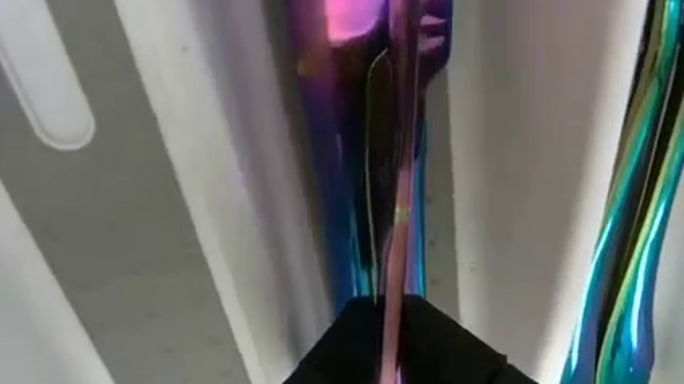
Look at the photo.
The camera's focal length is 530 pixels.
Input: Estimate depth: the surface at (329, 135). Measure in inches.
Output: approx. 4.1 in
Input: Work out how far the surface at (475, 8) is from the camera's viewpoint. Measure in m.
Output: approx. 0.095 m
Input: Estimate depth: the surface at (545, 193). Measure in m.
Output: approx. 0.109 m
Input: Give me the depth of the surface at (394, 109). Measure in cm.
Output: approx. 10.3 cm
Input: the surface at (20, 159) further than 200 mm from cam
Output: no
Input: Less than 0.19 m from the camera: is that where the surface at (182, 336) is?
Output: yes
